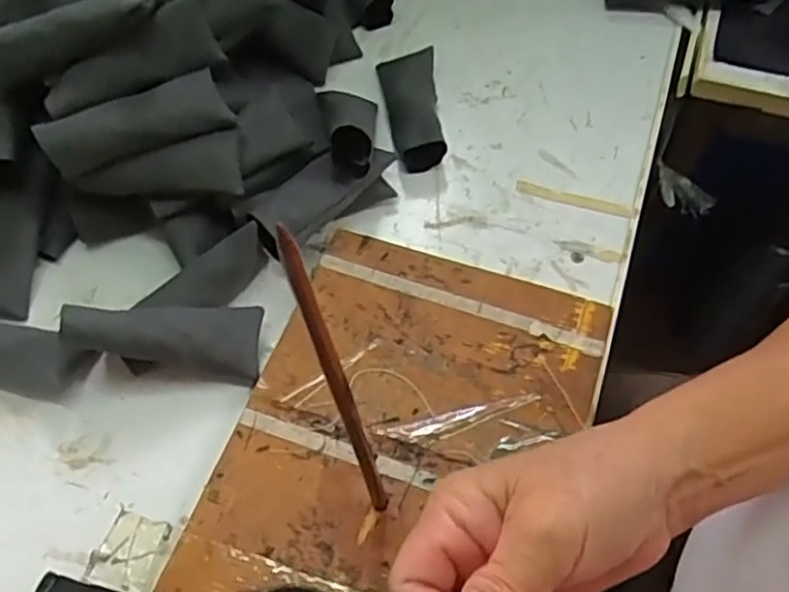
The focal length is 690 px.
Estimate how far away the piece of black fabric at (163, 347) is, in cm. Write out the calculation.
Edges: (59, 330), (259, 347)
Real size: about 11.1 cm
Size in the image = sqrt((259 - 59)^2 + (347 - 330)^2) = 201 px
Depth = focal length * real size / size in the image = 690 * 11.1 / 201 = 38.1 cm
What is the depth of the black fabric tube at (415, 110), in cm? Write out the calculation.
Edges: (403, 55), (430, 170)
Real size: about 8.2 cm
Size in the image = sqrt((430 - 403)^2 + (170 - 55)^2) = 118 px
Depth = focal length * real size / size in the image = 690 * 8.2 / 118 = 47.9 cm
